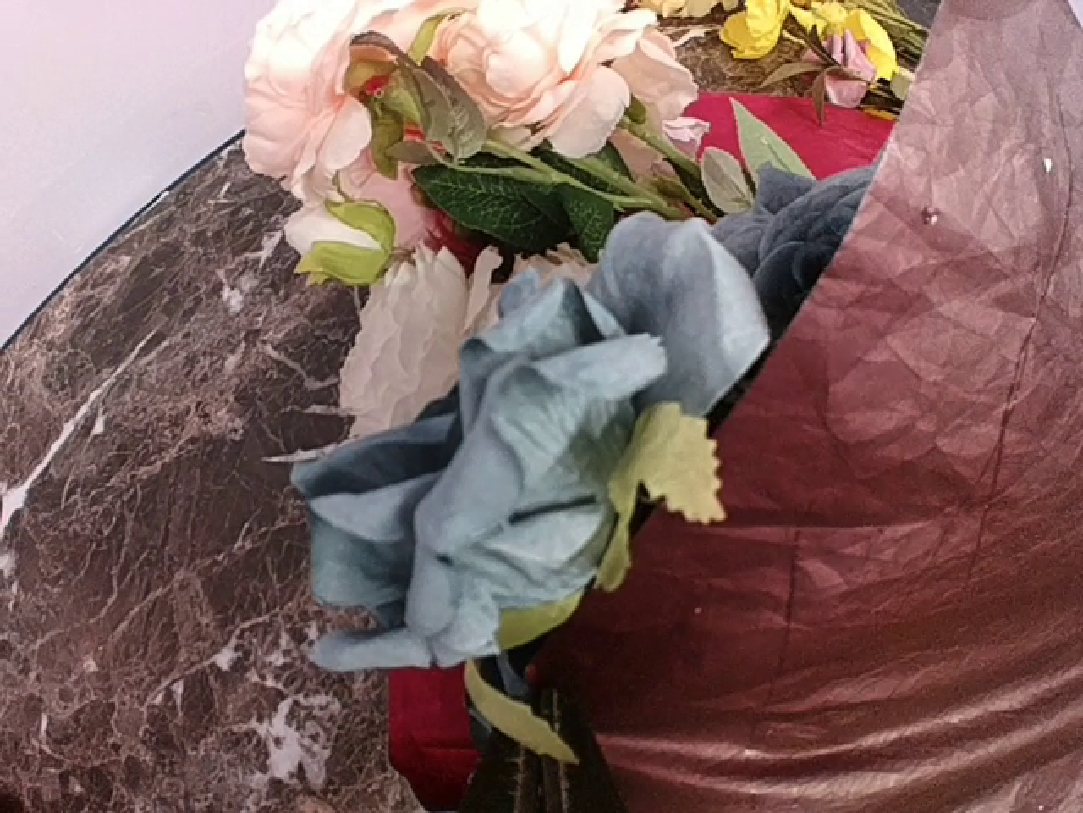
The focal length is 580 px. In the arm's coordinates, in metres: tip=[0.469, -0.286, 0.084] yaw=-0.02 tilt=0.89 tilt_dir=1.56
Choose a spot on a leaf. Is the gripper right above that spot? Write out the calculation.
Leaf: pixel (510, 715)
Going straight down, the gripper lands at: (544, 703)
Offset right in the image: about -0.005 m
Offset up in the image: about 0.001 m
Image right, in the arm's axes = (cos(yaw), sin(yaw)) = (cos(-0.02), sin(-0.02)) = (1.000, -0.020)
Image up, in the arm's axes = (-sin(yaw), cos(yaw)) = (0.020, 1.000)
Move = offset right * image right + offset up * image up = -0.005 * (1.000, -0.020) + 0.001 * (0.020, 1.000) = (-0.005, 0.001) m
Target = tip + move = (0.469, -0.286) + (-0.005, 0.001) = (0.464, -0.285) m
Length of the move = sqrt((-0.005)^2 + 0.001^2) = 0.005 m
Lined up (within 0.02 m)? 0.005 < 0.02, so yes
